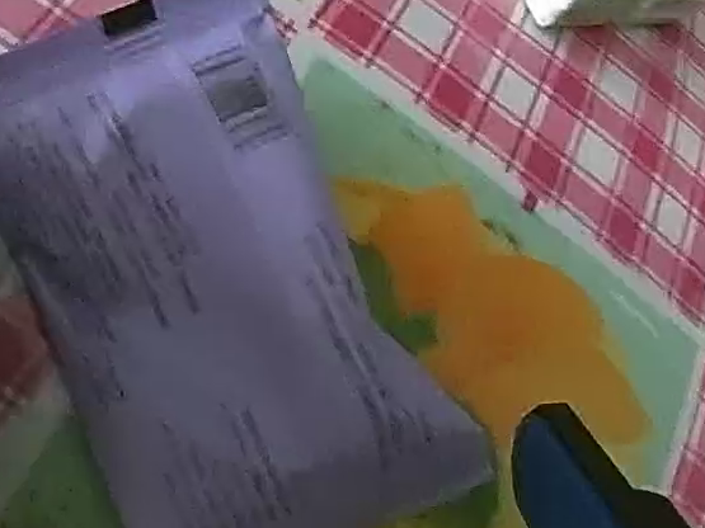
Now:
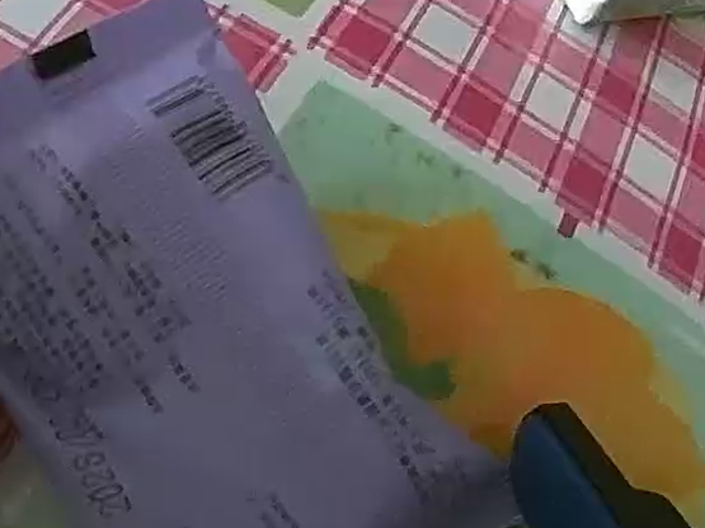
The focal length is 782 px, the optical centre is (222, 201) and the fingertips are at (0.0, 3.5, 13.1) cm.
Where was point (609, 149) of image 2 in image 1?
[563, 137]
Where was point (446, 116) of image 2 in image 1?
[427, 98]
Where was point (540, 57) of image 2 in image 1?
[505, 53]
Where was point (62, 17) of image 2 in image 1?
out of view
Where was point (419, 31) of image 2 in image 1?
[404, 21]
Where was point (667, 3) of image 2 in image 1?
[616, 13]
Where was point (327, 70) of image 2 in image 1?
[324, 49]
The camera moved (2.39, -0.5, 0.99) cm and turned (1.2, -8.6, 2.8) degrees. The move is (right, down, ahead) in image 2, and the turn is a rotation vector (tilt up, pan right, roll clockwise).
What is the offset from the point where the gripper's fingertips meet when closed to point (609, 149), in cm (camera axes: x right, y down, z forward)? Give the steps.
Same point in image 1: (563, 137)
Lens distortion: large, but it mostly cancels out here
With the camera's turn undone = (563, 137) rotated by (-1.2, 8.6, -2.8) degrees = (709, 128)
Parallax in x = 709 - 609 = 100 px
Pixels from centre = 709 - 222 = 487 px
Depth = (focal length · move right - pixels from centre · move ahead) / parallax = (782 · 2.39 - 487 · 0.99) / 100 = (1868.98 - 482.13) / 100 = 1386.85 / 100 = 13.9 cm
Right of the camera ≈ 7.5 cm
Down from the camera ≈ -1.0 cm
Offset = (right, down, depth) - fingertips = (7.5, -1.0, 13.9) - (0.0, 3.5, 13.1) = (7.5, -4.5, 0.8) cm
Between the fingers? no
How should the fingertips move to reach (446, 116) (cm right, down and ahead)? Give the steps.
Same point in image 1: (427, 98)
Lens distortion: small
With the camera's turn undone = (427, 98) rotated by (-1.2, 8.6, -2.8) degrees = (553, 96)
Parallax in x = 553 - 446 = 107 px
Pixels from centre = 553 - 222 = 331 px
Depth = (focal length · move right - pixels from centre · move ahead) / parallax = (782 · 2.39 - 331 · 0.99) / 107 = (1868.98 - 327.69) / 107 = 1541.29 / 107 = 14.4 cm
Right of the camera ≈ 4.3 cm
Down from the camera ≈ -1.6 cm
Offset = (right, down, depth) - fingertips = (4.3, -1.6, 14.4) - (0.0, 3.5, 13.1) = (4.3, -5.1, 1.3) cm
Between the fingers? no
